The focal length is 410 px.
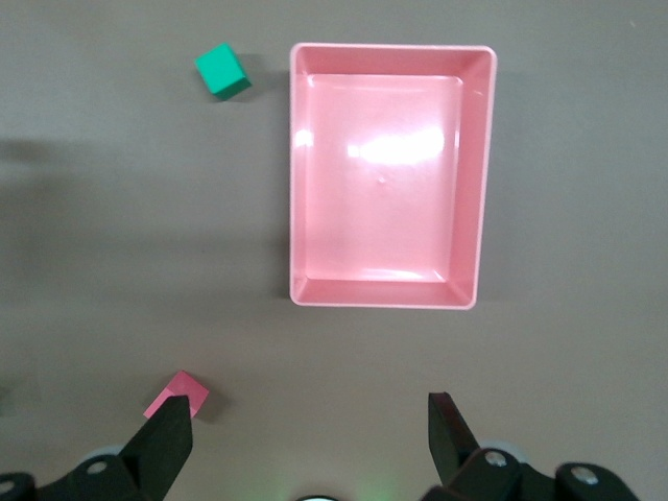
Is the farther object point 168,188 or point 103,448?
point 103,448

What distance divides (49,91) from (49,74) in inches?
0.90

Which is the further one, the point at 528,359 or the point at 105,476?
the point at 528,359

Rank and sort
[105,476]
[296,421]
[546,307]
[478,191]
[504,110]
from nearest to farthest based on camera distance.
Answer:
[105,476], [478,191], [504,110], [546,307], [296,421]

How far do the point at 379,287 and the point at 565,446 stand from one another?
0.427 metres

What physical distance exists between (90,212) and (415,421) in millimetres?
613

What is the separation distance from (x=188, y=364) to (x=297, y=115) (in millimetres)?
430

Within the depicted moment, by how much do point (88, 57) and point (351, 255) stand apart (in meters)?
0.472

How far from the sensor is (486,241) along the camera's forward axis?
23.92 inches

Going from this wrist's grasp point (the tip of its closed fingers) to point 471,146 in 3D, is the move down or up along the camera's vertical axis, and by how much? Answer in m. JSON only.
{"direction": "up", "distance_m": 0.201}

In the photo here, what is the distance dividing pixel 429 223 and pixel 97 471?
1.804 feet

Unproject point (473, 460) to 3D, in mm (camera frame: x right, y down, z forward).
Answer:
(36, 55, 105)

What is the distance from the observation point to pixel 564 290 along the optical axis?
2.031 ft

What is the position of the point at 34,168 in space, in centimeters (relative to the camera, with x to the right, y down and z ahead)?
(-45.2, -12.6, 60.0)

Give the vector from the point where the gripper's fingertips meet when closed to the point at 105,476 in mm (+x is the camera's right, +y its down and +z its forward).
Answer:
(-46, -4, -64)

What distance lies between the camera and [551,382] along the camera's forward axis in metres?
0.648

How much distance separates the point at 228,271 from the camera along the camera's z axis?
0.625m

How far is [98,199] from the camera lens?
60.8 centimetres

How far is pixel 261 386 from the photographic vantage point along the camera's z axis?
66.0 centimetres

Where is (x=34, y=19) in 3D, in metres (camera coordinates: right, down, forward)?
(-0.421, -0.326, 0.561)

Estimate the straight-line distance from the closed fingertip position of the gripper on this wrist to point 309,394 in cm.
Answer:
52.7

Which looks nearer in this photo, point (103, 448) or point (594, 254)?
point (594, 254)

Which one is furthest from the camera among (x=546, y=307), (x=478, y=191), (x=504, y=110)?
(x=546, y=307)

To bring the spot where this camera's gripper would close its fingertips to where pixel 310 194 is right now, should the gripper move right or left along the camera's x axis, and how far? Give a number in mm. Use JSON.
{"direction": "left", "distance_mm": 28}

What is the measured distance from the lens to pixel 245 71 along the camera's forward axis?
570 millimetres

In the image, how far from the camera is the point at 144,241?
61.9 cm

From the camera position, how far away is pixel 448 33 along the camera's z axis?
554 millimetres
